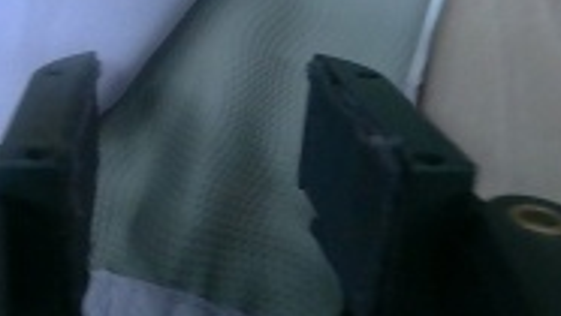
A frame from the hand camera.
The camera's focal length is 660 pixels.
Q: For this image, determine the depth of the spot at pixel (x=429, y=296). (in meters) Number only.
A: 0.080
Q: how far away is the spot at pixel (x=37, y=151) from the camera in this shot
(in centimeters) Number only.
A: 7.0
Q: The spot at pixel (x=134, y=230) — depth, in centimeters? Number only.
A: 9.3
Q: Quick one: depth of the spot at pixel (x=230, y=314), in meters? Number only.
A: 0.091
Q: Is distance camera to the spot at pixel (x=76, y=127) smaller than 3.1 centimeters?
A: No
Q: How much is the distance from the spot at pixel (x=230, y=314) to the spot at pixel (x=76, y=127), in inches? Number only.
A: 1.3
